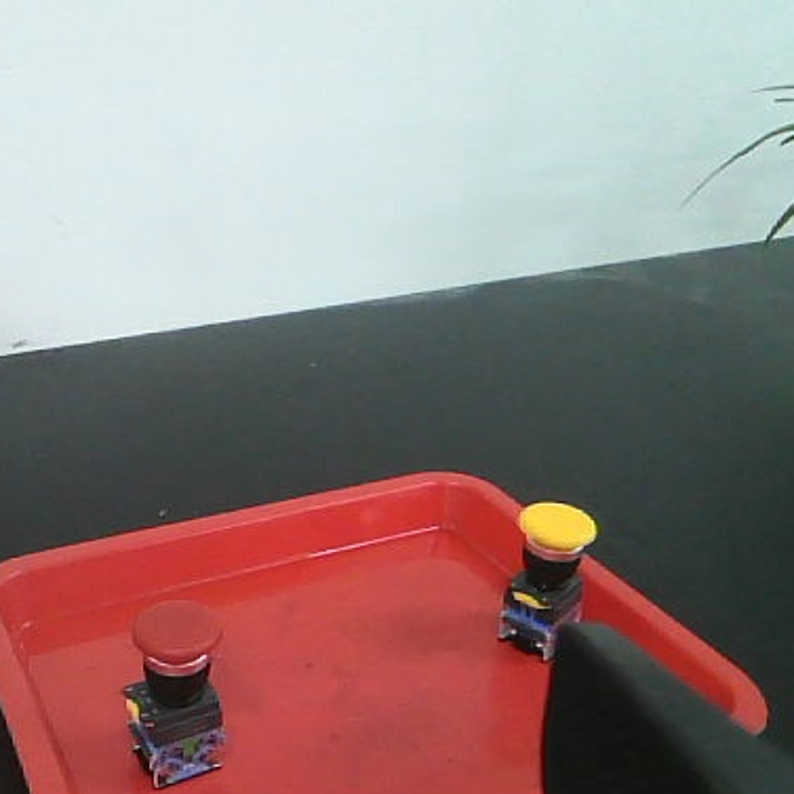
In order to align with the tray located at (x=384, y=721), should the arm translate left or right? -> right
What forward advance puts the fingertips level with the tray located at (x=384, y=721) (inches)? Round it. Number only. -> 13
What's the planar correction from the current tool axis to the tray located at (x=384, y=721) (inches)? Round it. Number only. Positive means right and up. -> 2, -9
